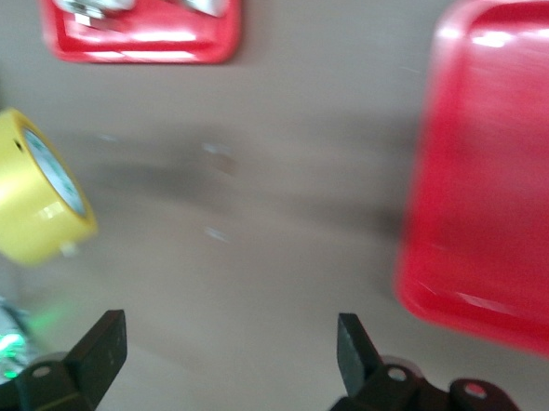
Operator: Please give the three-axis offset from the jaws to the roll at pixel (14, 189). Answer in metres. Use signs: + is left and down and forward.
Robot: 0.17, -0.05, 0.11
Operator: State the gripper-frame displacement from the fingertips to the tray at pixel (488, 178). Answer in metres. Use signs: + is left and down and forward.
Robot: -0.24, -0.05, 0.20
